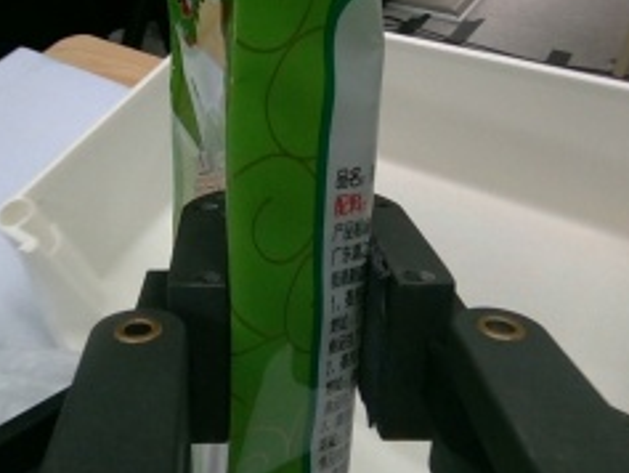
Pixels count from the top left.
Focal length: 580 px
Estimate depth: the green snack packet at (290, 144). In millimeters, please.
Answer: 69 mm
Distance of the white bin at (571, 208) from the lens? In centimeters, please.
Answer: 31.2 cm
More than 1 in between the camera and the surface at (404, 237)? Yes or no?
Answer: yes
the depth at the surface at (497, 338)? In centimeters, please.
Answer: 7.4 cm
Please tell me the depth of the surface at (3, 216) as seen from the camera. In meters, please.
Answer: 0.248 m
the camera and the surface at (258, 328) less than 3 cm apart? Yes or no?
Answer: no
